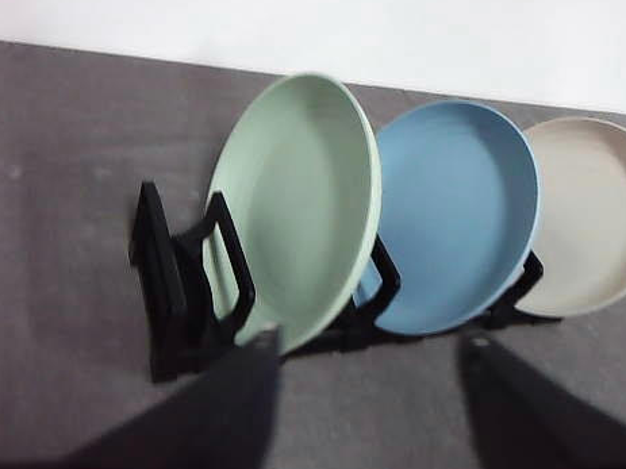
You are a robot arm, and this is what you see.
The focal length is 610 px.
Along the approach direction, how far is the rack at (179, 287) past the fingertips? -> 24.1 centimeters.
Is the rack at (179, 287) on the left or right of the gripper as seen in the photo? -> Left.
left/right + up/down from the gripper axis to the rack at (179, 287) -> 12.4 centimeters left, 10.8 centimeters down.
